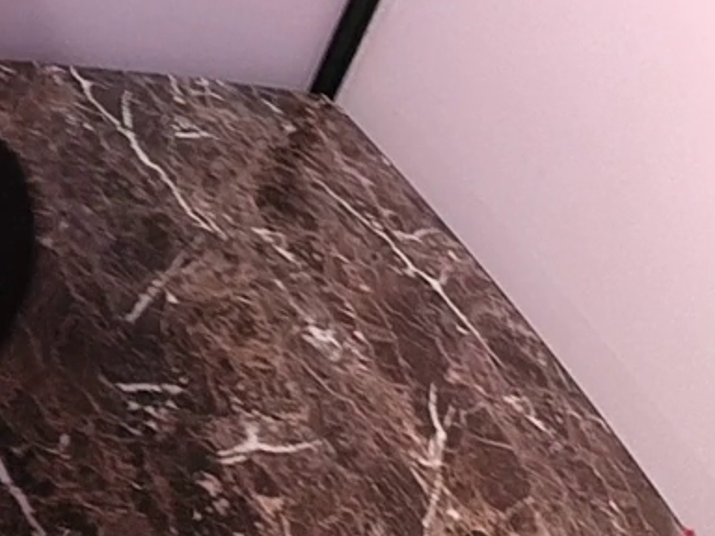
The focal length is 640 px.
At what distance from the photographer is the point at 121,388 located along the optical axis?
1.146 ft

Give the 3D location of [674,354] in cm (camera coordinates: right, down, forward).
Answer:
(28.9, 7.9, 52.9)

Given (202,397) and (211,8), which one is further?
(211,8)

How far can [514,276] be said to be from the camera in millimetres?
663

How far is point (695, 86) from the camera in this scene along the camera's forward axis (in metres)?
0.51

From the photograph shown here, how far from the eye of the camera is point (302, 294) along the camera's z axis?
0.49 m

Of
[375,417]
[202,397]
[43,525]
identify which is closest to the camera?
[43,525]

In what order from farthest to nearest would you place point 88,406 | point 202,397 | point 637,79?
point 637,79 → point 202,397 → point 88,406

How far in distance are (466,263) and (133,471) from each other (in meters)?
0.43

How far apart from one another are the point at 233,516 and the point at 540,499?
0.23 m

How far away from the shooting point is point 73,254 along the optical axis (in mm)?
412

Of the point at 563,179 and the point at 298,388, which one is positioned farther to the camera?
the point at 563,179

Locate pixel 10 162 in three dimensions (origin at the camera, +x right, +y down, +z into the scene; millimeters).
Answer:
(-63, -19, 103)

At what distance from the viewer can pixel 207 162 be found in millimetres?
578

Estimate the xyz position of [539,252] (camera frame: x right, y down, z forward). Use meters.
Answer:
(0.187, -0.015, 0.639)

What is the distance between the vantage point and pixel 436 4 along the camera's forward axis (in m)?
0.73

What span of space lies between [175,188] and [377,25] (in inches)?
16.76

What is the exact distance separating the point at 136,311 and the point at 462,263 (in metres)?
0.35

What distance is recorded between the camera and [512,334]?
589 millimetres

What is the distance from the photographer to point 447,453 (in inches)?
17.04

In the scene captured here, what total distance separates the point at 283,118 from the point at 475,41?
240 mm

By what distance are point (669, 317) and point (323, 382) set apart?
1.066ft

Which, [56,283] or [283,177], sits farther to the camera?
[283,177]
